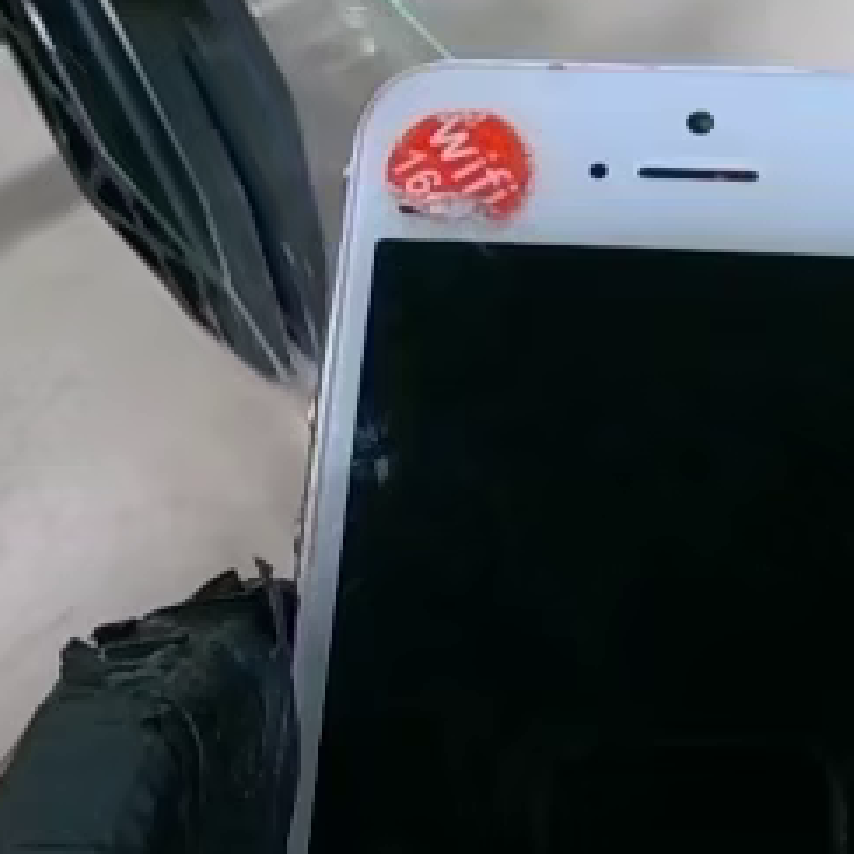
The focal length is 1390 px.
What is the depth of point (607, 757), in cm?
9.3
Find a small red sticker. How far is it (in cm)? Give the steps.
Position in the image: (453, 169)
Edges: (386, 159), (533, 168)
Size in pixels = √((533 - 386)² + (168 - 159)²) = 147 px
Actual size ≈ 1.1 cm
Distance = focal length · actual size / size in pixels = 1390 · 1.1 / 147 = 10.4 cm
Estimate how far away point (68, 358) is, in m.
0.223
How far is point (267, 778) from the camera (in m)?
0.086
